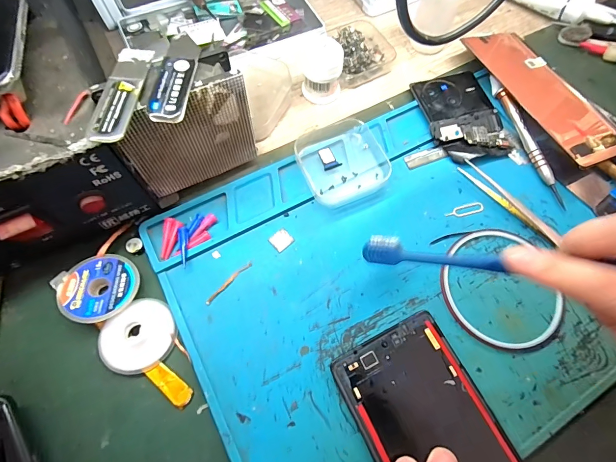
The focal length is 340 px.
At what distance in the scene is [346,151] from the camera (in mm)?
275

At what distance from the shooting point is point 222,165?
0.26 metres

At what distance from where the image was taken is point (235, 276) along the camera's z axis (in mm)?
242

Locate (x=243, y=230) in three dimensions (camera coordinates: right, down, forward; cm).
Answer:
(-4.6, -0.1, 25.3)

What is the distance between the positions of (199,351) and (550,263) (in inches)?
8.07

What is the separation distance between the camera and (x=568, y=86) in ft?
0.96

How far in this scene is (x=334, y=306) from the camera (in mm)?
233

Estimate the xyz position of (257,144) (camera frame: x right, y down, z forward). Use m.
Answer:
(-0.041, -0.073, 0.290)

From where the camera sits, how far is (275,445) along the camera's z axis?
0.668 ft

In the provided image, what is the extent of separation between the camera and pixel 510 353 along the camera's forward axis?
220 millimetres

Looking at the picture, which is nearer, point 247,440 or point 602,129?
point 247,440

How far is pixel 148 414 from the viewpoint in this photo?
21.1cm

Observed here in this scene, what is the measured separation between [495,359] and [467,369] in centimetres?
2.0

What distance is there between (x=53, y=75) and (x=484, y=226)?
0.30m

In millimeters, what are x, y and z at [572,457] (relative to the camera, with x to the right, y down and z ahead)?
(155, 133, 198)

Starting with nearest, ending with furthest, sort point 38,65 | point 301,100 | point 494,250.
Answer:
point 38,65 → point 494,250 → point 301,100

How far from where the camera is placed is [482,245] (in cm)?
24.9

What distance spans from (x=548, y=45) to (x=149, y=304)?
0.42m

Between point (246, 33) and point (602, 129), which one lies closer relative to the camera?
point (602, 129)

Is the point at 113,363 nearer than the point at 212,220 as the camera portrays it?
Yes

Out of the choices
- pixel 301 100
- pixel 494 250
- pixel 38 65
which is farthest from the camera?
pixel 301 100

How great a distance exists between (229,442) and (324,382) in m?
0.06

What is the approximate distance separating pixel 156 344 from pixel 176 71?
164 mm
